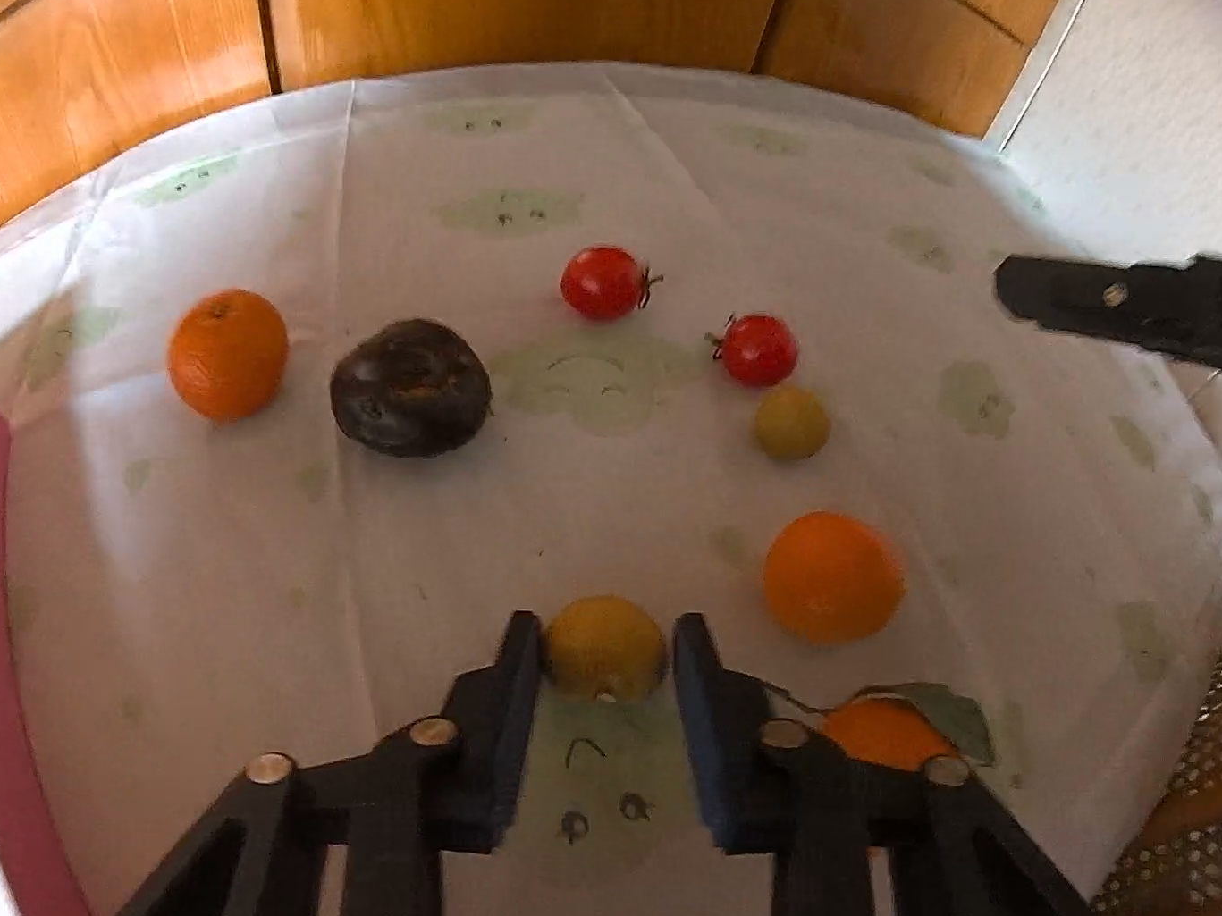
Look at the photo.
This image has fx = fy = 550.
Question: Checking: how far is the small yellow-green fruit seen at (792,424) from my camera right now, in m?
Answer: 0.158 m

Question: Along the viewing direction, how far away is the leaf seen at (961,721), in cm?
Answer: 9.5 cm

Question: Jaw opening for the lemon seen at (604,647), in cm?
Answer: 2.5 cm

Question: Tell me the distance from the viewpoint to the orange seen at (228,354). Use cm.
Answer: 12.2 cm

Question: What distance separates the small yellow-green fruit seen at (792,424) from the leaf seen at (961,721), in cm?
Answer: 9.8 cm

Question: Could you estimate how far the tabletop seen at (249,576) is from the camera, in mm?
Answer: 121 mm

